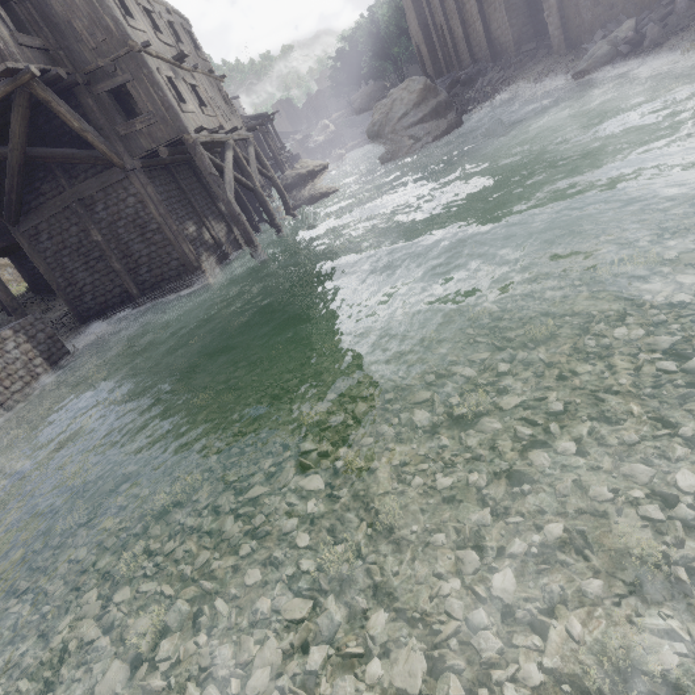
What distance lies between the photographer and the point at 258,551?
4.00 meters

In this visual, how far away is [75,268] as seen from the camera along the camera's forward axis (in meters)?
15.7

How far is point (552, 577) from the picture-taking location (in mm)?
2751

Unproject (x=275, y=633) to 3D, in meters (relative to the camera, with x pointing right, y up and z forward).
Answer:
(-0.53, -2.12, 3.25)

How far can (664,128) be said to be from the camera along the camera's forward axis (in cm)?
880

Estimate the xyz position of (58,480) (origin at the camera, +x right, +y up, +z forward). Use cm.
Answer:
(-449, -205, 680)

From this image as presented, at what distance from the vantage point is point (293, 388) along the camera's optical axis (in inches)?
250

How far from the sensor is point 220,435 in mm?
6050

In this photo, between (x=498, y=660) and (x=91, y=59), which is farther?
(x=91, y=59)

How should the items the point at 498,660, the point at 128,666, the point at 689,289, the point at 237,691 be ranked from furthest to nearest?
the point at 689,289, the point at 128,666, the point at 237,691, the point at 498,660

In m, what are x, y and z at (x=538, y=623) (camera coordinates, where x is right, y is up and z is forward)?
(1.15, -1.65, 2.58)

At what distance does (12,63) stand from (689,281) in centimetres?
1520

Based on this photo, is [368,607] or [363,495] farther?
[363,495]

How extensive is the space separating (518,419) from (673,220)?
4236mm

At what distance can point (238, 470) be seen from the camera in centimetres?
511

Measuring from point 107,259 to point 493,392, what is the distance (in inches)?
611

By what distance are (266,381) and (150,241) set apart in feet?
36.4

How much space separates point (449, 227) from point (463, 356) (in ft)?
17.8

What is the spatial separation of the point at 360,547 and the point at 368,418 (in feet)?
5.55

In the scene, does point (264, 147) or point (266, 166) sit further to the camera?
point (264, 147)

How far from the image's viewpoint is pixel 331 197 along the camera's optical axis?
71.9 feet

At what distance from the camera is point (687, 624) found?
7.45ft

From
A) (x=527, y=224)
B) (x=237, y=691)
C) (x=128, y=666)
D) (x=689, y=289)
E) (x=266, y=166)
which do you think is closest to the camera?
(x=237, y=691)
